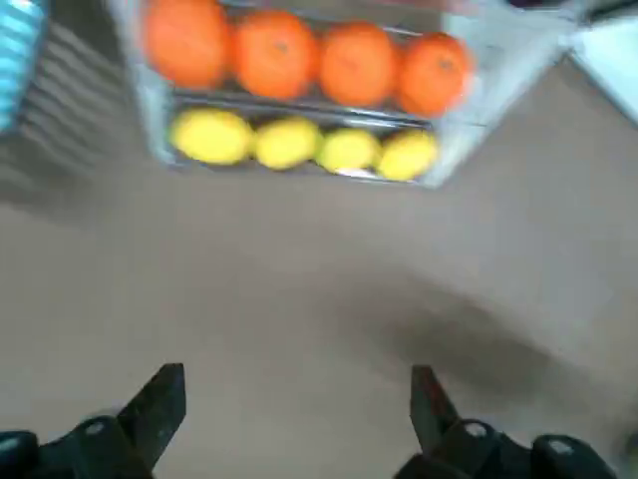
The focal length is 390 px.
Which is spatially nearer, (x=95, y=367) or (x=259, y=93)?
(x=259, y=93)

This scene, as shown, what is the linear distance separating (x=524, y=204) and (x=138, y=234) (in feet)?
1.823

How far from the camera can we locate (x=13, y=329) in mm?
492

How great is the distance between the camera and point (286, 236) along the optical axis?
1.732ft

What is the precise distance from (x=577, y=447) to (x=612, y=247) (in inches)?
27.93

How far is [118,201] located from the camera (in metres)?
0.472

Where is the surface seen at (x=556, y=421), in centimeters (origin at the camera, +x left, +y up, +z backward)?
(-45.4, -34.0, -73.7)

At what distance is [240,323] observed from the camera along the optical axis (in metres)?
0.552

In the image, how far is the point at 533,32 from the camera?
34.4 centimetres

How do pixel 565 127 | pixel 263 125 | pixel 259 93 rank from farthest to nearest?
pixel 565 127, pixel 263 125, pixel 259 93

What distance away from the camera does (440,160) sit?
49.8 centimetres

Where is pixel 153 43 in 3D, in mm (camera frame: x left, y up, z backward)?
(132, 159, -302)

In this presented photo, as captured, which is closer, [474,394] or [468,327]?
[468,327]

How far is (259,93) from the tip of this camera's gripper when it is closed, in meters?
0.269

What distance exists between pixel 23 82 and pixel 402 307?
555 millimetres

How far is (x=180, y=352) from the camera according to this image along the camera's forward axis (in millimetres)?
547

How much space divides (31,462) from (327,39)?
0.346m

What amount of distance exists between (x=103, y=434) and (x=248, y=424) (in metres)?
0.565

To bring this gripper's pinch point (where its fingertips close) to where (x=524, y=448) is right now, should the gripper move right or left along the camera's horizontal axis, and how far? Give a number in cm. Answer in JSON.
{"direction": "right", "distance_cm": 6.0}

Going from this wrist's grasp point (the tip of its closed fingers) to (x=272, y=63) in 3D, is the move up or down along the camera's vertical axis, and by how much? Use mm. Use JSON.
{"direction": "up", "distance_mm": 203}

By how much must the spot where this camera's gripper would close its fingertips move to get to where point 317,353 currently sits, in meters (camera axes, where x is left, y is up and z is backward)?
(-0.003, -0.116, -0.436)

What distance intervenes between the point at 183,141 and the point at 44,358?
35.6 cm

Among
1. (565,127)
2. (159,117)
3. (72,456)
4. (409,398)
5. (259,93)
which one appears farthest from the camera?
(409,398)

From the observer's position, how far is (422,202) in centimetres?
55.3

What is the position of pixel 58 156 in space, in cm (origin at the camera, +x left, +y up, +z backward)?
(30.5, 10.3, -44.5)

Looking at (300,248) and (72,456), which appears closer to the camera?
(72,456)

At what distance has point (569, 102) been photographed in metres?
0.556
